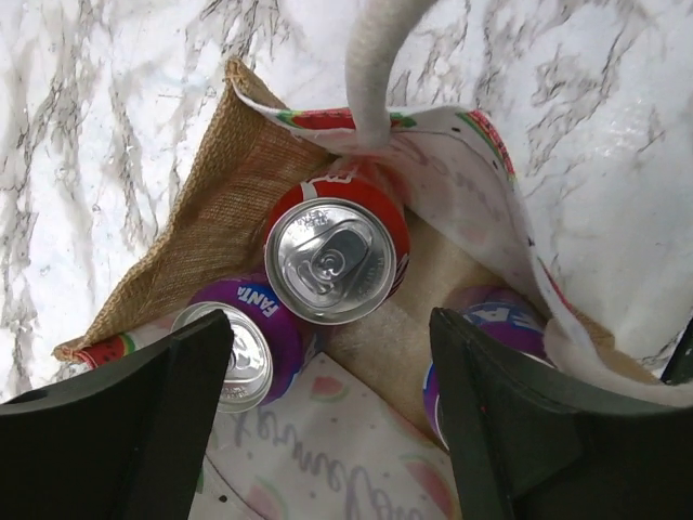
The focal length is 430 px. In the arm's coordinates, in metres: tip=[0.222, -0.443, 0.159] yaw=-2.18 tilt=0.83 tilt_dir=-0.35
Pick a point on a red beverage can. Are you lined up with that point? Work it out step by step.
Red beverage can: at (338, 235)
Going straight down, the gripper lands at: (349, 305)
Offset right in the picture ≈ -0.003 m
Offset up in the picture ≈ 0.029 m
Picture right, in the arm's axes = (cos(yaw), sin(yaw)) = (cos(-2.18), sin(-2.18)) = (-0.572, -0.820)
Picture up, in the arm's axes = (-sin(yaw), cos(yaw)) = (0.820, -0.572)
Move = offset right * picture right + offset up * picture up = -0.003 * (-0.572, -0.820) + 0.029 * (0.820, -0.572) = (0.025, -0.014) m
Target = tip + move = (0.222, -0.443) + (0.025, -0.014) = (0.247, -0.457) m
Distance to move = sqrt(0.025^2 + (-0.014)^2) = 0.029 m
Lined up (within 0.02 m)? 0.029 >= 0.02, so no
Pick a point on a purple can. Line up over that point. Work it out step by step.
Purple can: at (275, 343)
Going straight down, the gripper lands at: (349, 305)
Offset right in the picture ≈ -0.036 m
Offset up in the picture ≈ -0.019 m
Picture right, in the arm's axes = (cos(yaw), sin(yaw)) = (cos(-2.18), sin(-2.18)) = (-0.572, -0.820)
Picture up, in the arm's axes = (-sin(yaw), cos(yaw)) = (0.820, -0.572)
Move = offset right * picture right + offset up * picture up = -0.036 * (-0.572, -0.820) + (-0.019) * (0.820, -0.572) = (0.005, 0.040) m
Target = tip + move = (0.222, -0.443) + (0.005, 0.040) = (0.227, -0.403) m
Distance to move = sqrt(0.005^2 + 0.040^2) = 0.040 m
Lined up to begin with (within 0.02 m)? 0.040 >= 0.02, so no
